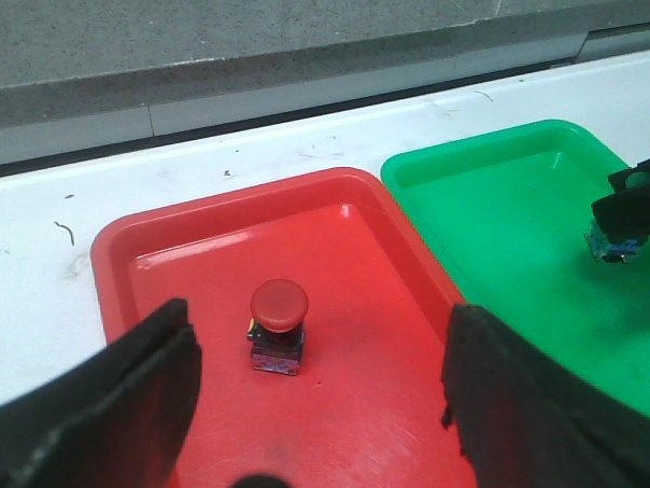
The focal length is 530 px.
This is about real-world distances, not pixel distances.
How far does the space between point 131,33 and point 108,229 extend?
208 mm

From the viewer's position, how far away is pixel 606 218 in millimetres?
416

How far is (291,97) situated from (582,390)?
0.54 metres

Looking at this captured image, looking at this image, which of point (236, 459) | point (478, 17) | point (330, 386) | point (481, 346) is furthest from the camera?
point (478, 17)

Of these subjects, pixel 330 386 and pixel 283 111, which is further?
pixel 283 111

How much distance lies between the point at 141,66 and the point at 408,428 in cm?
38.3

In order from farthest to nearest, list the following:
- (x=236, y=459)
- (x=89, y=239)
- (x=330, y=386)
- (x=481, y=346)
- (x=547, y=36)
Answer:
1. (x=547, y=36)
2. (x=89, y=239)
3. (x=330, y=386)
4. (x=236, y=459)
5. (x=481, y=346)

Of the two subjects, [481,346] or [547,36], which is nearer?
[481,346]

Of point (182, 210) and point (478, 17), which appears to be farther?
point (478, 17)

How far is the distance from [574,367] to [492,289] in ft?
0.29

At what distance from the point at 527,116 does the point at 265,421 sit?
48.4 centimetres

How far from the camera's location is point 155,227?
1.483 ft

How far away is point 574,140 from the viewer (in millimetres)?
586

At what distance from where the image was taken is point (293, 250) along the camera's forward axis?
477 mm

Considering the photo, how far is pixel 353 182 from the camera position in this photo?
0.51 m

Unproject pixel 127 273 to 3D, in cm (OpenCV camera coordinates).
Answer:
(-16.4, 2.4, 44.3)

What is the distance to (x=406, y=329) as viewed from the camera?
0.43 meters

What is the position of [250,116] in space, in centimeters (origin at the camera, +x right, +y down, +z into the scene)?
(-8.4, -14.2, 58.5)

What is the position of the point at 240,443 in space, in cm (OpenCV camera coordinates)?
(-5.7, 13.4, 36.7)

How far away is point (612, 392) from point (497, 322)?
1.252ft

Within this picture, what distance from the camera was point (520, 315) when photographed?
453 millimetres

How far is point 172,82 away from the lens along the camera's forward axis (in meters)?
0.50

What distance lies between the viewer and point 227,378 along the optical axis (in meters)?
0.40
